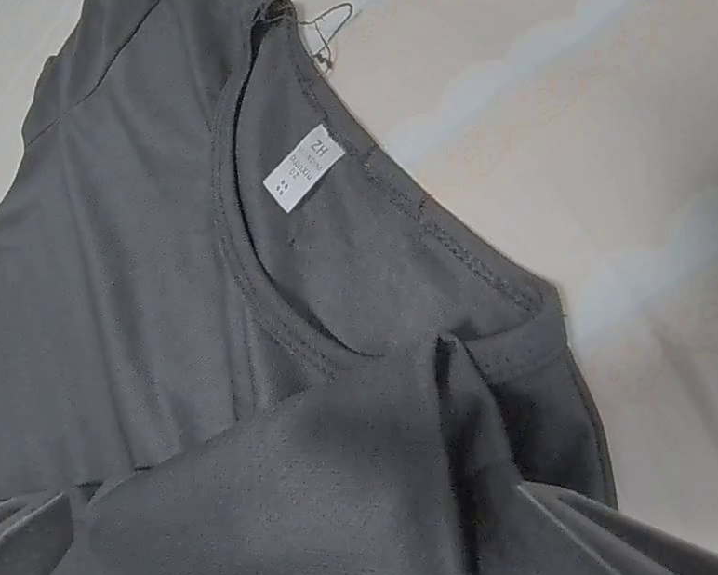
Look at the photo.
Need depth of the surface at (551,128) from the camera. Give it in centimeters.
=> 14
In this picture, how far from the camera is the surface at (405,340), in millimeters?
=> 146
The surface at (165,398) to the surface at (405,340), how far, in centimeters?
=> 11
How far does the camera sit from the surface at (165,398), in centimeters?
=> 19
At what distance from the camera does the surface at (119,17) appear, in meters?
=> 0.27
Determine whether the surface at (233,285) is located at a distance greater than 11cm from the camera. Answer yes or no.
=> Yes
